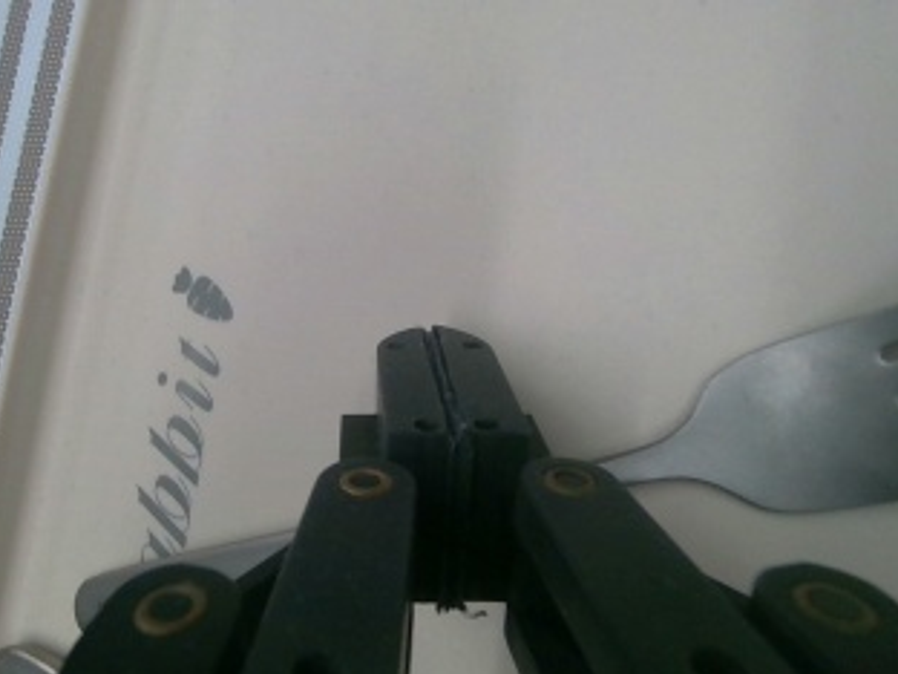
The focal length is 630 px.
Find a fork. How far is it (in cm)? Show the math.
Position in the image: (815, 433)
Edges: (778, 343), (830, 508)
Size in pixels = √((830 − 778)² + (508 − 343)²) = 173 px
Real size ≈ 2.3 cm
Distance = focal length × real size / size in pixels = 630 × 2.3 / 173 = 8.4 cm
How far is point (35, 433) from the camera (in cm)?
15.5
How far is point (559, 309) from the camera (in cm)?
10.3
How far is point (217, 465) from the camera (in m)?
0.130
